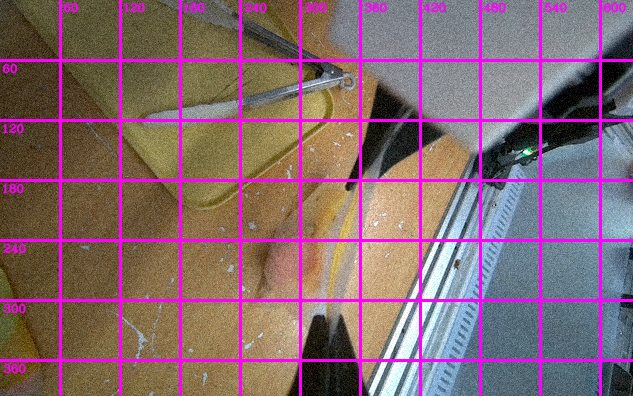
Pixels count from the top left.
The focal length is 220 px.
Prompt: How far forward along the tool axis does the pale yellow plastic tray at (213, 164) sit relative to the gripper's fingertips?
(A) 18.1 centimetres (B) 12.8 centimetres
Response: (A) 18.1 centimetres

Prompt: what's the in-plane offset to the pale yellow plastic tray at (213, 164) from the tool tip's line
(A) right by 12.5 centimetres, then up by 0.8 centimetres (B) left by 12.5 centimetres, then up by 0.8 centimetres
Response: (B) left by 12.5 centimetres, then up by 0.8 centimetres

